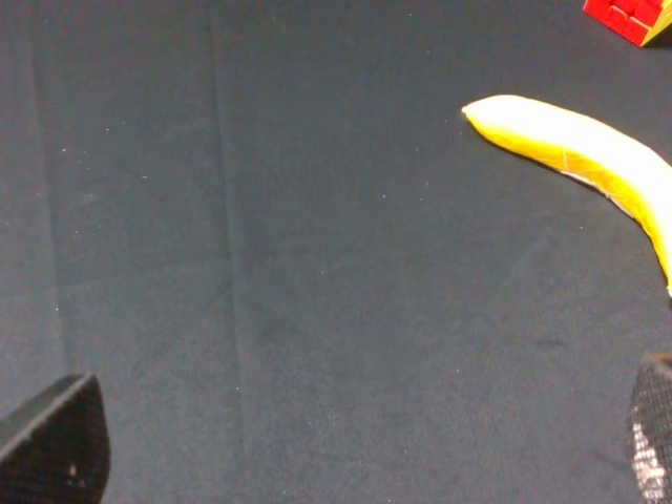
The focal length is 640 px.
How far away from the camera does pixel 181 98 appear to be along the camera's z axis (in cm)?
46.0

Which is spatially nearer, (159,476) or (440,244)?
(159,476)

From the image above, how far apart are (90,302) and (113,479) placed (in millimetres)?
103

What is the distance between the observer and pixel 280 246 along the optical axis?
0.40 m

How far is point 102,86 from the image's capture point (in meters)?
0.47

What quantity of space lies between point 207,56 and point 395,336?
0.26m

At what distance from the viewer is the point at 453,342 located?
1.207 ft

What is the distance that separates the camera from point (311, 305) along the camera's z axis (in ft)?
1.24

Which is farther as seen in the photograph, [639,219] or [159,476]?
[639,219]

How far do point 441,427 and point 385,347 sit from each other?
5.3 centimetres

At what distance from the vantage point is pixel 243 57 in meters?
0.48

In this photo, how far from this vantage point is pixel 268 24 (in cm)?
50.1

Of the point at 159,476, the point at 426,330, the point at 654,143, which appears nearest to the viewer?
the point at 159,476

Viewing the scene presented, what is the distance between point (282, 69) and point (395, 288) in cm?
19.6

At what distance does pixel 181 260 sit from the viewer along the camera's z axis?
393 millimetres

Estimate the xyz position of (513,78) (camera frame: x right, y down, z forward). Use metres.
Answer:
(0.131, -0.125, 0.474)

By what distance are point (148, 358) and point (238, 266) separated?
0.246 feet

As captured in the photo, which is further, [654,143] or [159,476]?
[654,143]

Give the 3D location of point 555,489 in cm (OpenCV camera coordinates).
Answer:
(11.3, 12.4, 33.0)

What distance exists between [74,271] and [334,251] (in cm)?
15.8

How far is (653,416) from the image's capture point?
4.27 inches

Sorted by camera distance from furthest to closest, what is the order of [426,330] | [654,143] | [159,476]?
[654,143] > [426,330] > [159,476]

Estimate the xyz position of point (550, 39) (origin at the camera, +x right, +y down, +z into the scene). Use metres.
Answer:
(0.165, -0.161, 0.496)
